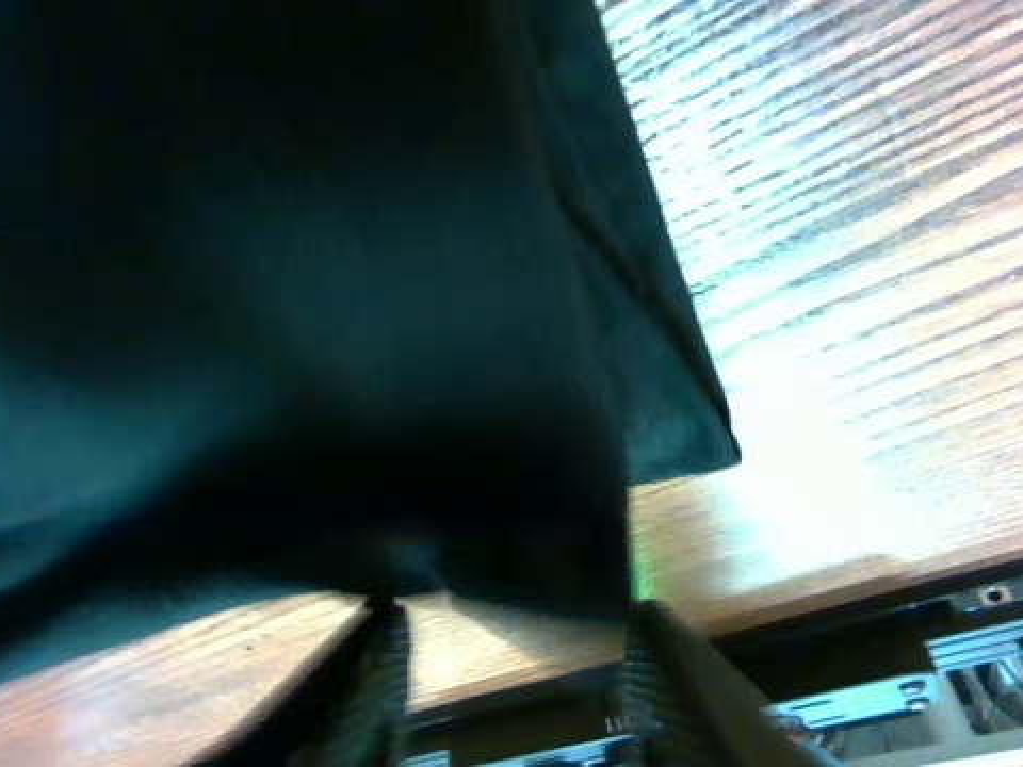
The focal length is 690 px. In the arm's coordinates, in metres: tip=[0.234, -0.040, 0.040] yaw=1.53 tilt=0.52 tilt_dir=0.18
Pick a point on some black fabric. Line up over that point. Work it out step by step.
Black fabric: pixel (271, 348)
Spot straight below the gripper: (486, 411)
Error right in the image ≈ -0.032 m
Error up in the image ≈ 0.017 m
Image right, in the arm's axes = (cos(yaw), sin(yaw)) = (cos(1.53), sin(1.53)) = (0.041, 0.999)
Image up, in the arm's axes = (-sin(yaw), cos(yaw)) = (-0.999, 0.041)
Move = error right × image right + error up × image up = -0.032 × (0.041, 0.999) + 0.017 × (-0.999, 0.041) = (-0.018, -0.031) m
New position = tip + move = (0.234, -0.040) + (-0.018, -0.031) = (0.216, -0.071) m
Distance to move = √((-0.018)² + (-0.031)²) = 0.036 m
Already lined up (within 0.02 m)? 0.036 ≥ 0.02, so no
